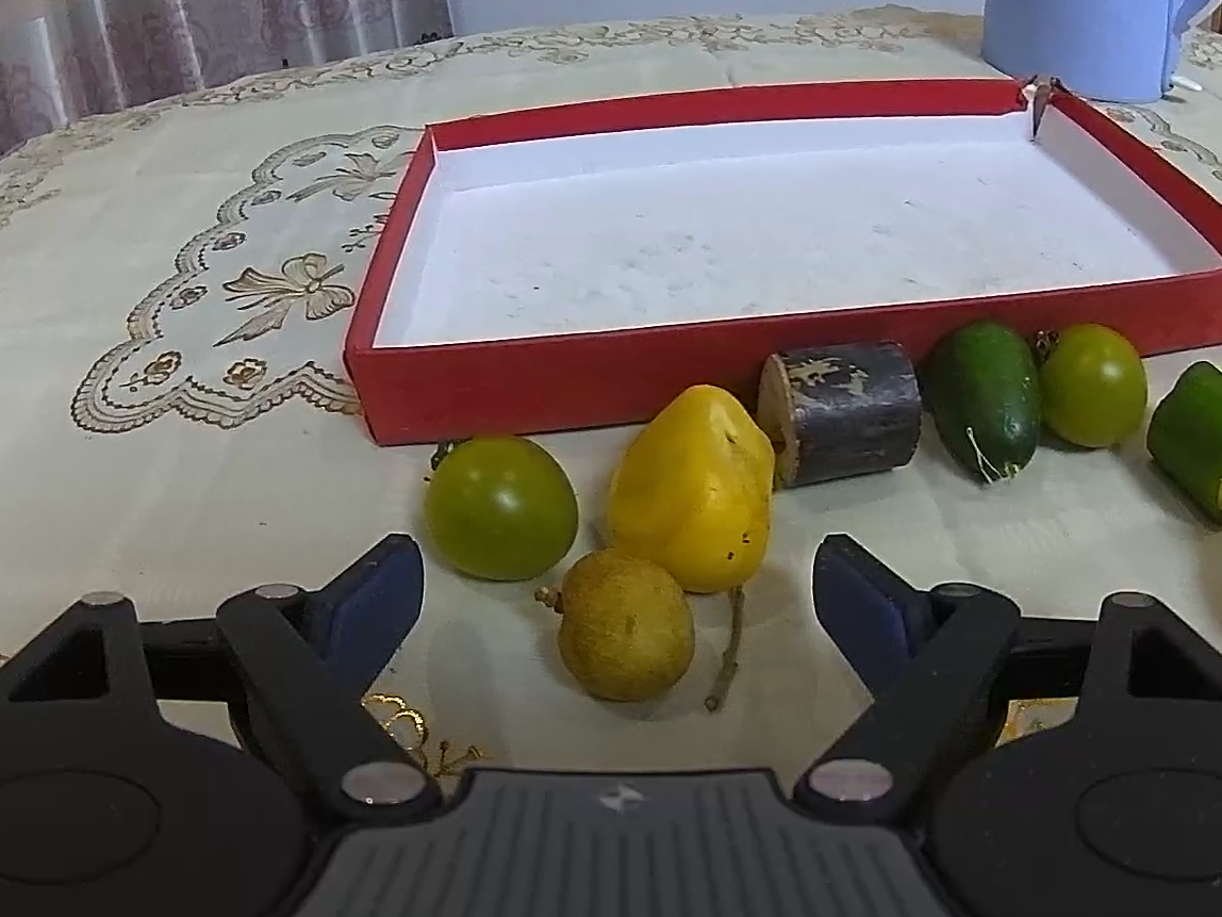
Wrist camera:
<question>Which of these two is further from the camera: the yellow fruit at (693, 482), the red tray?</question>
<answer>The red tray</answer>
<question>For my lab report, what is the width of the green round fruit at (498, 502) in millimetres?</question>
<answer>About 35 mm</answer>
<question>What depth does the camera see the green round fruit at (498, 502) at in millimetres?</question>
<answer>About 172 mm</answer>
